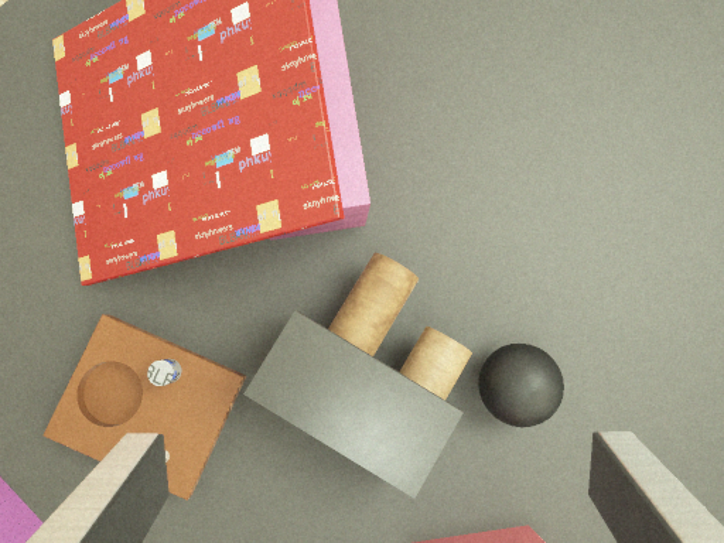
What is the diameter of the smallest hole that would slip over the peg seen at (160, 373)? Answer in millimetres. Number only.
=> 13
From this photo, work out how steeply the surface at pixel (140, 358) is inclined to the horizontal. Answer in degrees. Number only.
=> 0
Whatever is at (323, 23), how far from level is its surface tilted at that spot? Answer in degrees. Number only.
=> 0
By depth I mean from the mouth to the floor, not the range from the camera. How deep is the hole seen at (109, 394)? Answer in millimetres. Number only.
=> 8
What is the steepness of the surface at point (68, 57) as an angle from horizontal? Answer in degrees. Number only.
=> 30
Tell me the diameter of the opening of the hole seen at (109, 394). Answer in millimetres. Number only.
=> 34
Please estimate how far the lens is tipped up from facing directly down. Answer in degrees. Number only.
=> 6
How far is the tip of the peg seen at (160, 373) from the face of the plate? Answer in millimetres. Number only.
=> 15
